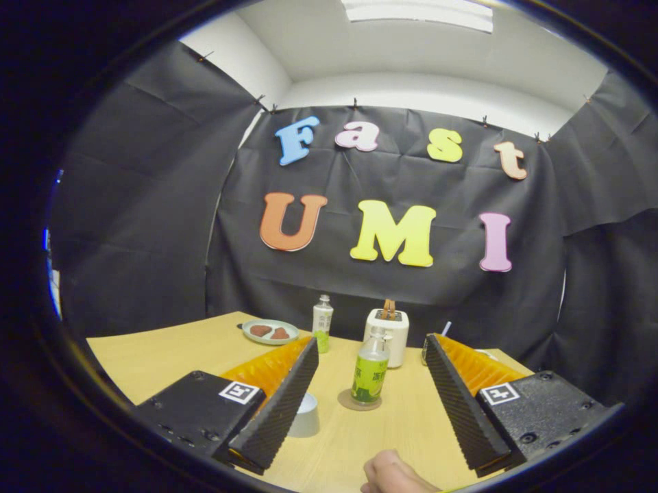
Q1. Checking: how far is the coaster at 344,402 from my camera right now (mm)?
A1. 348

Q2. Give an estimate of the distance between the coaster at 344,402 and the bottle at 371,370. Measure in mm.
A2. 123

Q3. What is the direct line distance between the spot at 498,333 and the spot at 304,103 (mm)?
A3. 1946

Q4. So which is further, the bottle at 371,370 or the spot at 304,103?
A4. spot at 304,103

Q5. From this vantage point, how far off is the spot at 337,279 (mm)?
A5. 915

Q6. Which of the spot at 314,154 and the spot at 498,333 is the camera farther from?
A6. spot at 314,154

